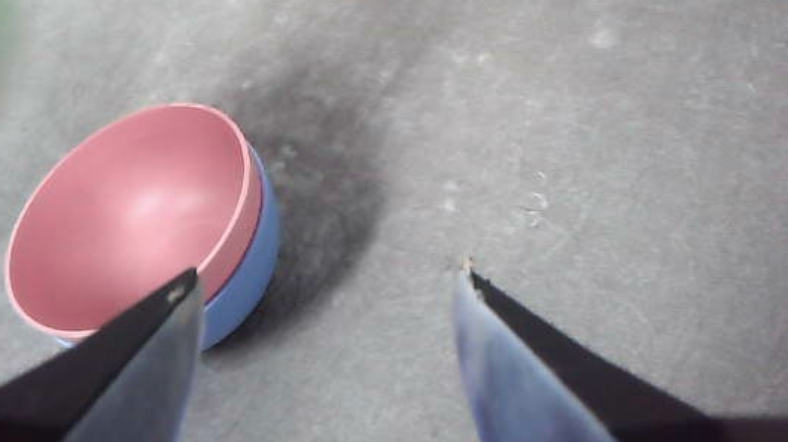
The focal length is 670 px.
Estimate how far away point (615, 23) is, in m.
0.44
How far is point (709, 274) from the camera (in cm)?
33.2
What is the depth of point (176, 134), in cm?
42.3
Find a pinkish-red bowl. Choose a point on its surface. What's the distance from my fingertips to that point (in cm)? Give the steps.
Where the fingertips would meet: pixel (328, 285), depth: about 13.4 cm
Pinkish-red bowl: pixel (131, 219), depth: about 43.9 cm
Forward = object depth - fingertip depth = 43.9 - 13.4 = 30.5 cm
Right of the fingertips: about -12.9 cm
Down from the fingertips: about 1.6 cm
Total distance = sqrt(forward^2 + right^2 + down^2) = sqrt(30.5^2 + (-12.9)^2 + 1.6^2) = 33.2 cm
